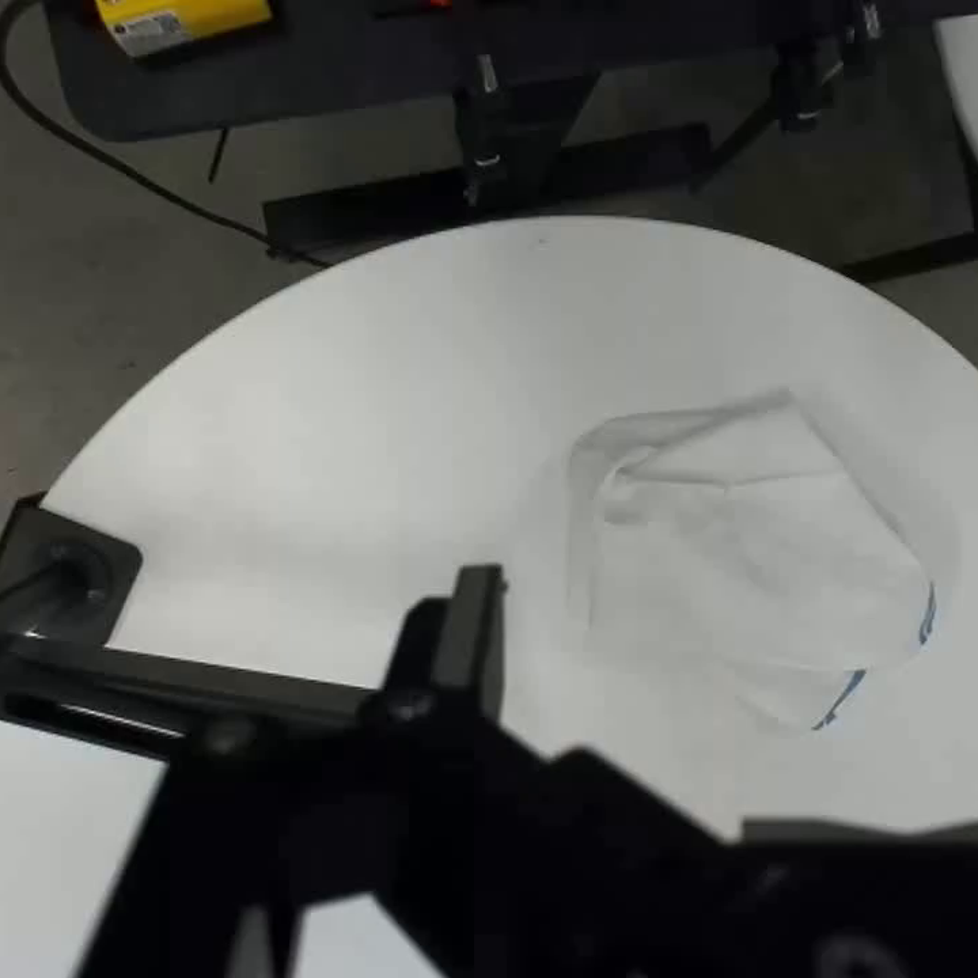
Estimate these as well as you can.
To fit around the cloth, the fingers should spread 21.7 centimetres.
